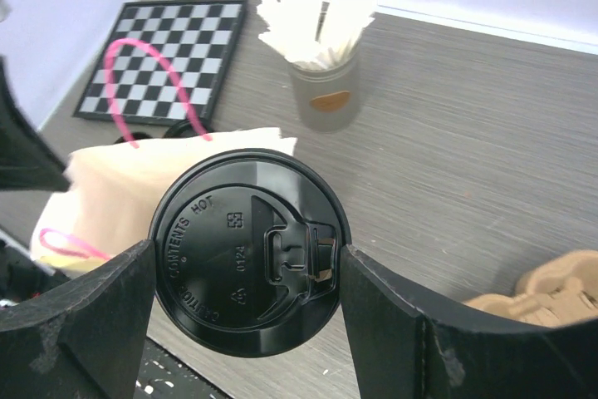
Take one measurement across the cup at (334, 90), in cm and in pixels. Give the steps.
Real span ≈ 9.6 cm
Edges: (296, 100), (359, 84)
Span in the image = sqrt((359 - 296)^2 + (100 - 84)^2) = 65 px
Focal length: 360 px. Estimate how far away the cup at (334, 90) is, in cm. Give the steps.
Depth = focal length * real span / span in the image = 360 * 9.6 / 65 = 53.2 cm
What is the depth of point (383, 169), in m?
0.566
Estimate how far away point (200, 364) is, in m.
0.530
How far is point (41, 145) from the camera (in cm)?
32.1
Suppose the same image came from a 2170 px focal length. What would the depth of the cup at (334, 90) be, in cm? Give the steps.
Depth = focal length * real span / span in the image = 2170 * 9.6 / 65 = 320.5 cm
